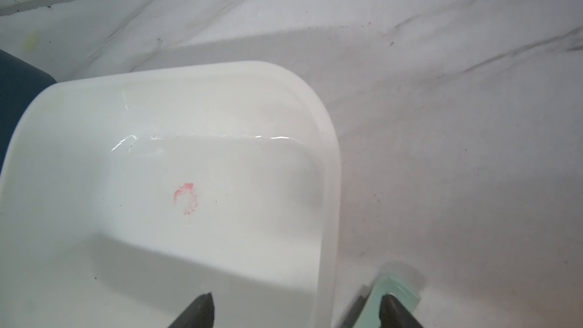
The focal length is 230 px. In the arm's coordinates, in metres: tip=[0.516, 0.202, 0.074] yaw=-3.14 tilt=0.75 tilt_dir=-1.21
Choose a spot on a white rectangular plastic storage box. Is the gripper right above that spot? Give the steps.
White rectangular plastic storage box: pixel (169, 194)
Spot straight below the gripper: (322, 283)
Offset right in the image ≈ -0.127 m
Offset up in the image ≈ 0.055 m
Image right, in the arm's axes = (cos(yaw), sin(yaw)) = (cos(-3.14), sin(-3.14)) = (-1.000, -0.002)
Image up, in the arm's axes = (-sin(yaw), cos(yaw)) = (0.002, -1.000)
Move = offset right · image right + offset up · image up = -0.127 · (-1.000, -0.002) + 0.055 · (0.002, -1.000) = (0.127, -0.055) m
Target = tip + move = (0.516, 0.202) + (0.127, -0.055) = (0.643, 0.147) m
Distance to move = √(0.127² + (-0.055)²) = 0.138 m
Lined up (within 0.02 m)? 0.138 ≥ 0.02, so no
